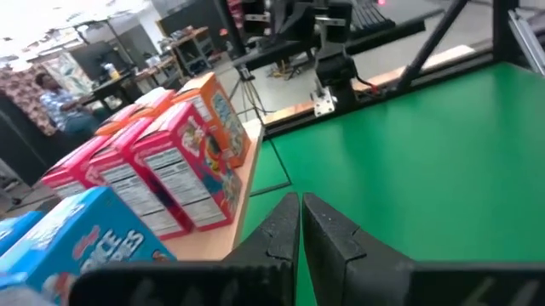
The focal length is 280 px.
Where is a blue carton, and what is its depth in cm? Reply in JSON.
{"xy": [91, 233], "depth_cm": 16.6}
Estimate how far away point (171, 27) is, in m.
4.986
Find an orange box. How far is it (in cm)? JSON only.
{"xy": [201, 92], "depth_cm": 34.0}
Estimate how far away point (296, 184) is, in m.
0.557
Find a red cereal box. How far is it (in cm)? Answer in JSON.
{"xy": [176, 147], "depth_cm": 24.4}
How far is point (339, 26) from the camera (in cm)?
43.7
